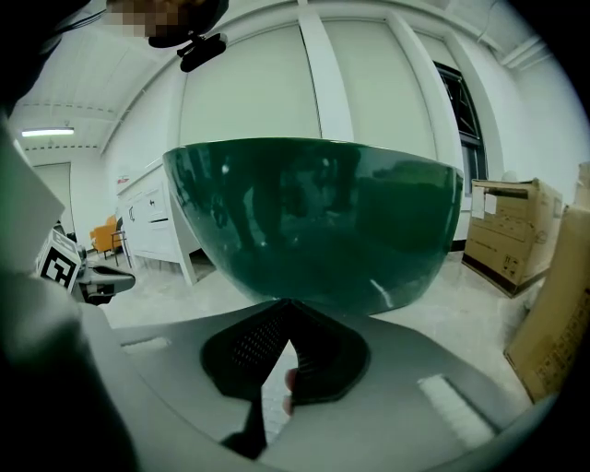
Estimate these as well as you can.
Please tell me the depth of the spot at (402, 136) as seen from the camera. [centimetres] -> 77.7 centimetres
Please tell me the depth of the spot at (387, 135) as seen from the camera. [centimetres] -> 80.9 centimetres
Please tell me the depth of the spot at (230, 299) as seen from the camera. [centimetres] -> 61.5 centimetres
